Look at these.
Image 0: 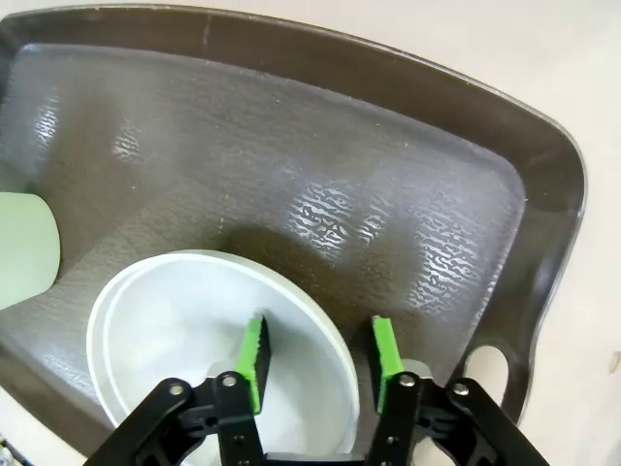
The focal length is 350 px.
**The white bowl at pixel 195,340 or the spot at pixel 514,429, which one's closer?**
the spot at pixel 514,429

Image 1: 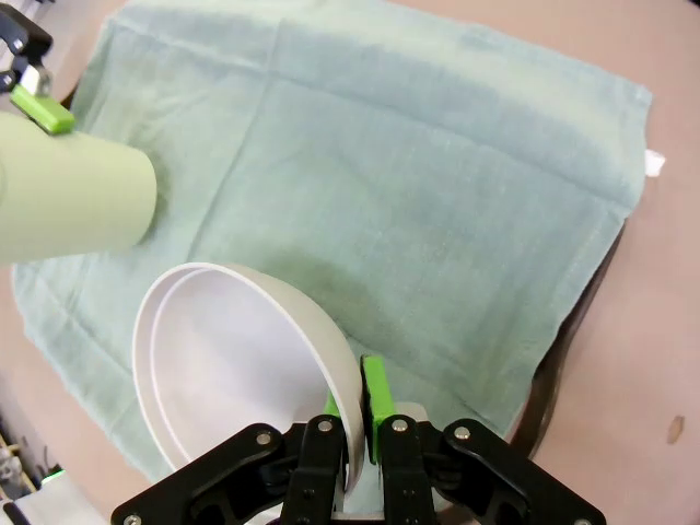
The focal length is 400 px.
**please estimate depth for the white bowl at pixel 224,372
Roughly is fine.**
7 inches

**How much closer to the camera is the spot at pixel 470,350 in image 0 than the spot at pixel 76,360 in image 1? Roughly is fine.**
4 inches

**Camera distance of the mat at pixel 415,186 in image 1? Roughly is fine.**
7 inches

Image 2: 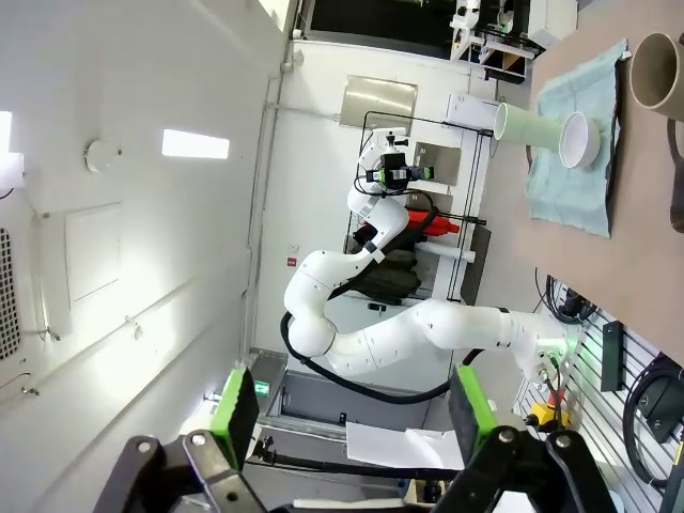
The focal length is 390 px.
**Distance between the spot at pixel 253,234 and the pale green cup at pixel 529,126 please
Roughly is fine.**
130 inches

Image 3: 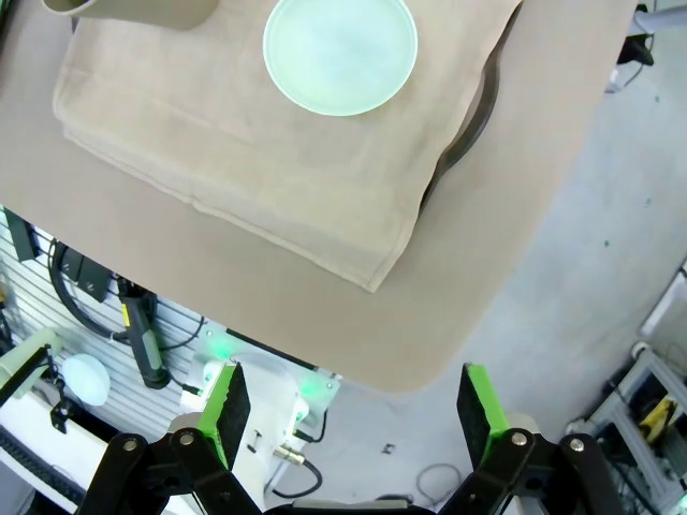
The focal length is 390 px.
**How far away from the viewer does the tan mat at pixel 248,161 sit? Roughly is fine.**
13 inches

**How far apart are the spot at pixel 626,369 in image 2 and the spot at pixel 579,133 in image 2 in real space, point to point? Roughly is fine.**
19 inches

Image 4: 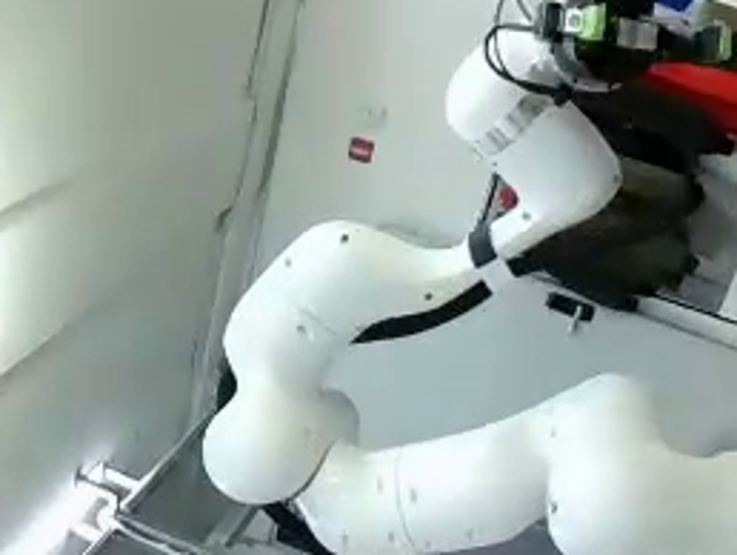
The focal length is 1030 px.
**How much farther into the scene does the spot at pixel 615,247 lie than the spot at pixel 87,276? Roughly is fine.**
29 inches

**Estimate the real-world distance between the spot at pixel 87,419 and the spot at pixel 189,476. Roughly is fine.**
34 inches

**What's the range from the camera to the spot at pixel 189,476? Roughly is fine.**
161 inches

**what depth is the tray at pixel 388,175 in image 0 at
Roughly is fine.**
6 inches

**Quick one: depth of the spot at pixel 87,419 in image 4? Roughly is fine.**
132 inches

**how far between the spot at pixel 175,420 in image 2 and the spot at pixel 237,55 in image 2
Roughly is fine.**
111 inches

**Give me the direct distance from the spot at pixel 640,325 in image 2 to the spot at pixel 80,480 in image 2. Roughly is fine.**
90 inches

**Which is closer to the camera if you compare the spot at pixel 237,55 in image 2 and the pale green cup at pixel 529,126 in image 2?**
the pale green cup at pixel 529,126 in image 2

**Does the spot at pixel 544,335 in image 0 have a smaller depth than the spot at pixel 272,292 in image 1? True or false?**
false

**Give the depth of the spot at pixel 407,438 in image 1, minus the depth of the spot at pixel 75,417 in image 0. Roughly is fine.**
-4 inches

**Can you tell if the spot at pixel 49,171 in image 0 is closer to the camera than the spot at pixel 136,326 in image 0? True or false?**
false

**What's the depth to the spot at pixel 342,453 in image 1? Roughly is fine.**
4 inches

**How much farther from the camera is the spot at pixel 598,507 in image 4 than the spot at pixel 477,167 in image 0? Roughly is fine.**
27 inches

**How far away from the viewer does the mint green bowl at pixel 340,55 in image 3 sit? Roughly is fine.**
10 inches

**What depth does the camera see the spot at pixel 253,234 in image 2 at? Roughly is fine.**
149 inches

